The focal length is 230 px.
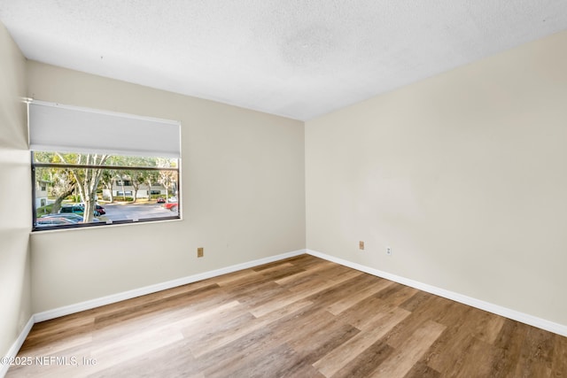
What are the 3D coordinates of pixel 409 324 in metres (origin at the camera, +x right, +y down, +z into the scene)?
(1.13, 1.21, 2.09)

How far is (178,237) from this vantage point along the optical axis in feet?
9.68

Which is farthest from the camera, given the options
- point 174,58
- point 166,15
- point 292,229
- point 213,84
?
point 292,229

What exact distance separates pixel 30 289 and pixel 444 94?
14.9ft

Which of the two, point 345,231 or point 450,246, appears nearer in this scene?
point 450,246

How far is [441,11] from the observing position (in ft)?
5.39

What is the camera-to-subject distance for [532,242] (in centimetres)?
204

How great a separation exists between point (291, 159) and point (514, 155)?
9.13 feet

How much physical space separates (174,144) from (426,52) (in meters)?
2.88

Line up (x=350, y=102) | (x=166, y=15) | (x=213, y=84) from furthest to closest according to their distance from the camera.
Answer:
(x=350, y=102), (x=213, y=84), (x=166, y=15)

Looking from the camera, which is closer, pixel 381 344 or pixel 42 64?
pixel 381 344

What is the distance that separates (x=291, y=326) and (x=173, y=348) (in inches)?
38.3

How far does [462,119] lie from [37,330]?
4.49 metres

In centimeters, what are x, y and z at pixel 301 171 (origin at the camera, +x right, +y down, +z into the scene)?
(33, -32, 425)

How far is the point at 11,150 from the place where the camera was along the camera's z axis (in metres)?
1.76

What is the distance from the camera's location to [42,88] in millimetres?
2203

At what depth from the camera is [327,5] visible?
1576 millimetres

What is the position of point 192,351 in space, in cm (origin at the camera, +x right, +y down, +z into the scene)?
(-69, 124, 177)

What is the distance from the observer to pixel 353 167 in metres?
3.47

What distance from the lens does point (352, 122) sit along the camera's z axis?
11.4 feet

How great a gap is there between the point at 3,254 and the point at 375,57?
331 cm

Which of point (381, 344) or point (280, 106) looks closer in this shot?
point (381, 344)

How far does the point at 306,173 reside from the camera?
4293mm
